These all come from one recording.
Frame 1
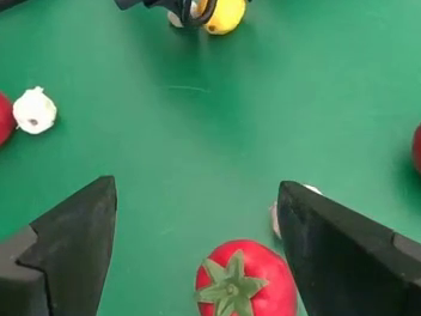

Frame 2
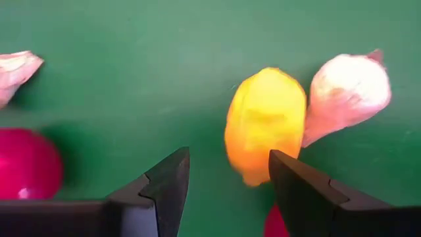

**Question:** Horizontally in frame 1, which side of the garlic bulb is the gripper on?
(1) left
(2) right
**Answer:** 2

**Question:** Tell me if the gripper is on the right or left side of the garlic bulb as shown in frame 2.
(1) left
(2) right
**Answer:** 1

